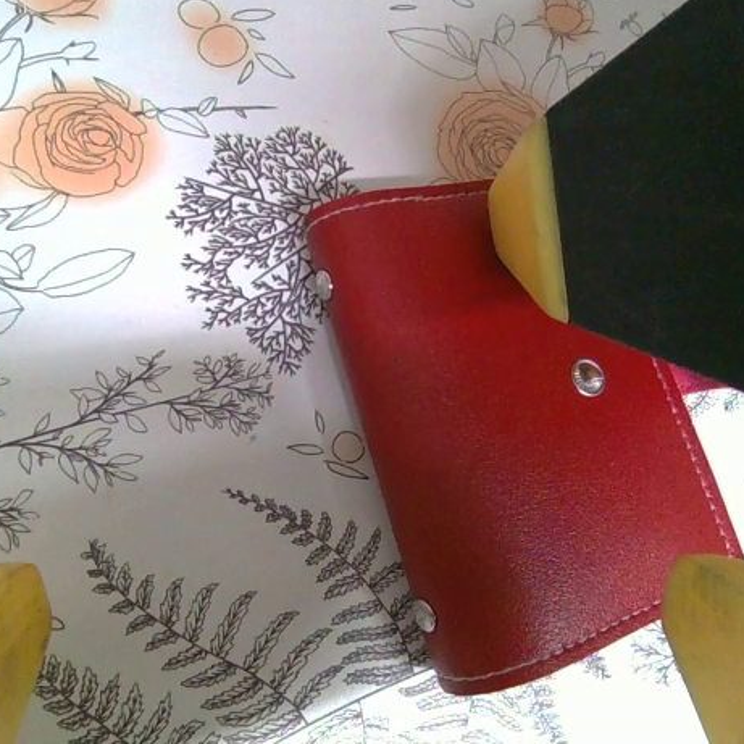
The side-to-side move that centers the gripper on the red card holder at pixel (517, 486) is three centimetres right.
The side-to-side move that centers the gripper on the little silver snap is five centimetres right.
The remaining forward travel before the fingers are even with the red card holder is four centimetres.
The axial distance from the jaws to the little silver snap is six centimetres.
